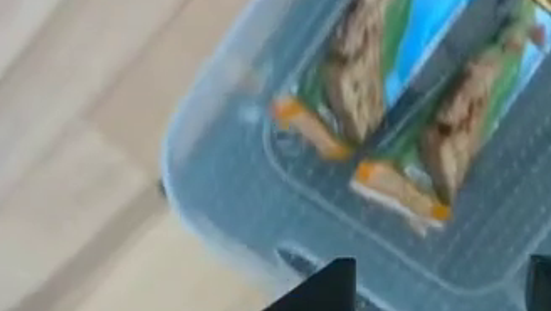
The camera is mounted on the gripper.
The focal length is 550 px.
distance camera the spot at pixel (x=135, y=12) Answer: 220 mm.
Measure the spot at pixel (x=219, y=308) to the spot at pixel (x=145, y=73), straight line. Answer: 98 mm.
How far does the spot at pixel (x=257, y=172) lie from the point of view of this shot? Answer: 220 mm.
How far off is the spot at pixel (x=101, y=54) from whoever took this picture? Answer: 223 mm.
